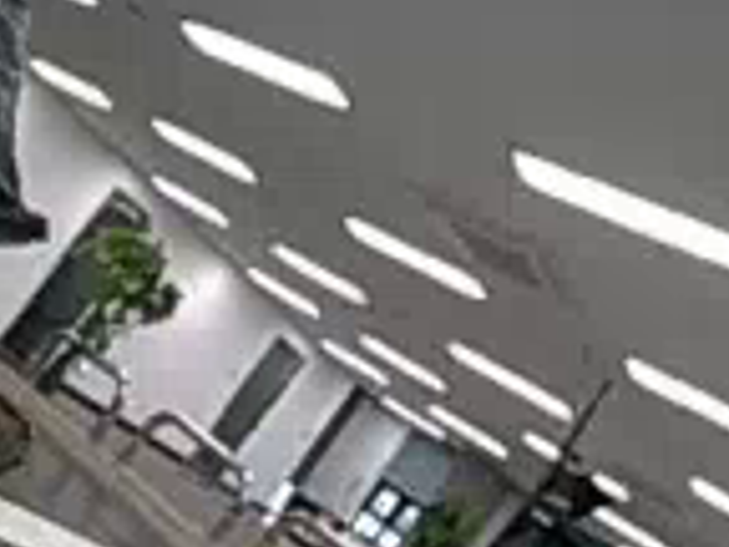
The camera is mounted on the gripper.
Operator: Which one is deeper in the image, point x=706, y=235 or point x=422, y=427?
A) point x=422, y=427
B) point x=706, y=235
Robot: A
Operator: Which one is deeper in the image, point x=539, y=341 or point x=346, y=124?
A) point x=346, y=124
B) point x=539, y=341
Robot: B
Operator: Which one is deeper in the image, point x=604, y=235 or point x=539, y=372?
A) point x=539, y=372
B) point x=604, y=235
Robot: A
